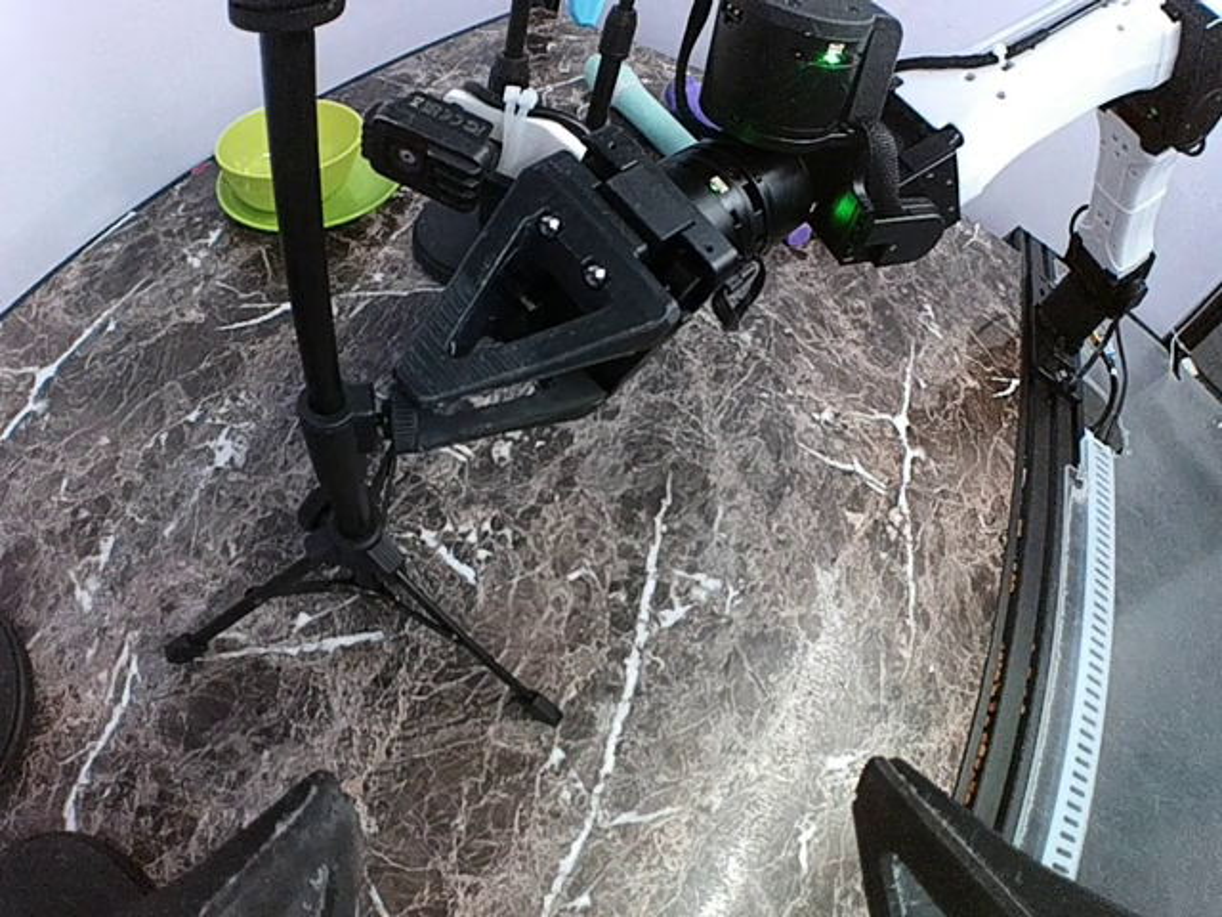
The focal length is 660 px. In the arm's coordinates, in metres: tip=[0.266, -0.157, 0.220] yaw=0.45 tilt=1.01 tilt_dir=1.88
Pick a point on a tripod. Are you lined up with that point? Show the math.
Tripod: at (340, 516)
Spot straight below the gripper: (509, 829)
Error right in the image ~ -0.074 m
Error up in the image ~ 0.102 m
Image right, in the arm's axes = (cos(yaw), sin(yaw)) = (cos(0.45), sin(0.45)) = (0.900, 0.435)
Image up, in the arm's axes = (-sin(yaw), cos(yaw)) = (-0.435, 0.900)
Move = error right * image right + error up * image up = -0.074 * (0.900, 0.435) + 0.102 * (-0.435, 0.900) = (-0.111, 0.060) m
Goal = tip + move = (0.266, -0.157) + (-0.111, 0.060) = (0.155, -0.097) m
Distance to move = sqrt((-0.111)**2 + 0.060**2) = 0.126 m
Lined up (within 0.02 m)? 0.126 >= 0.02, so no
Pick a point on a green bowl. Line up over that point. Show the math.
Green bowl: at (249, 186)
Spot straight below the gripper: (509, 829)
Error right in the image ~ -0.212 m
Error up in the image ~ 0.362 m
Image right, in the arm's axes = (cos(yaw), sin(yaw)) = (cos(0.45), sin(0.45)) = (0.900, 0.435)
Image up, in the arm's axes = (-sin(yaw), cos(yaw)) = (-0.435, 0.900)
Move = error right * image right + error up * image up = -0.212 * (0.900, 0.435) + 0.362 * (-0.435, 0.900) = (-0.348, 0.234) m
Goal = tip + move = (0.266, -0.157) + (-0.348, 0.234) = (-0.082, 0.077) m
Distance to move = sqrt((-0.348)**2 + 0.234**2) = 0.419 m
Lined up before moving (within 0.02 m)? 0.419 >= 0.02, so no
